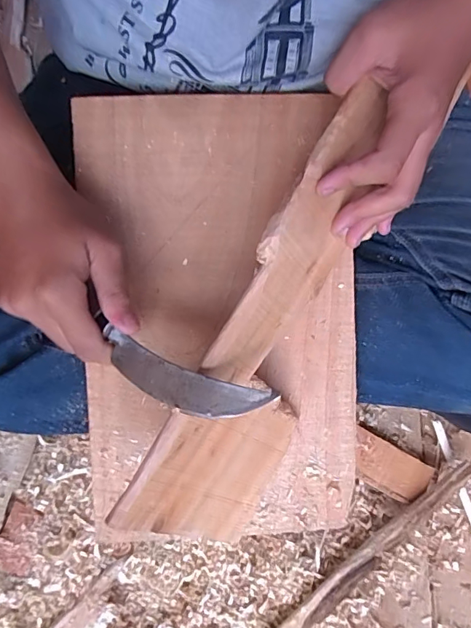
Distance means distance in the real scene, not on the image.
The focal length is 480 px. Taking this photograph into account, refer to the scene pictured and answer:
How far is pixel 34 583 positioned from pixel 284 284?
1.302 ft

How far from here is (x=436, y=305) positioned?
33.7cm

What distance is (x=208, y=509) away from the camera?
1.005 feet

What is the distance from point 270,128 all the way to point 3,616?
19.82 inches

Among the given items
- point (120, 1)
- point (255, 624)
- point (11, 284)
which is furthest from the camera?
point (255, 624)

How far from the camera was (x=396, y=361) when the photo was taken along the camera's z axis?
14.24 inches

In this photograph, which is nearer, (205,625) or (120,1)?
(120,1)

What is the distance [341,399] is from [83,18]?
0.344 m

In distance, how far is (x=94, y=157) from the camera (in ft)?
1.135

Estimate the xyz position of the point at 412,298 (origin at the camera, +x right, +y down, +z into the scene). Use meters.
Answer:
(0.128, -0.011, 0.347)

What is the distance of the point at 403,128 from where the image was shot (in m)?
0.264

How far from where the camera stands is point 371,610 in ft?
1.544

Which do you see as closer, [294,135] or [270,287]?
[270,287]

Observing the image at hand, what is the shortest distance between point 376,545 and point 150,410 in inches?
10.87

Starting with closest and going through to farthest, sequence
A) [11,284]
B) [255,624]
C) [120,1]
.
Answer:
[11,284], [120,1], [255,624]

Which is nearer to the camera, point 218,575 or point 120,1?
point 120,1

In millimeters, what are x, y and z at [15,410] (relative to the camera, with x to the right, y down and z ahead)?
(-165, 72, 358)

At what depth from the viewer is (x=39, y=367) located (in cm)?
34.4

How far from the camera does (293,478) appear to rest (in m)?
0.363

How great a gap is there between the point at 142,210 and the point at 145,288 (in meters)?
0.057

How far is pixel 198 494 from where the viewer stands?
29.6 centimetres

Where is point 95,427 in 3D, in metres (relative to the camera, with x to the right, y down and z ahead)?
(-0.105, 0.085, 0.357)

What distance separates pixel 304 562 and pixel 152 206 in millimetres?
373
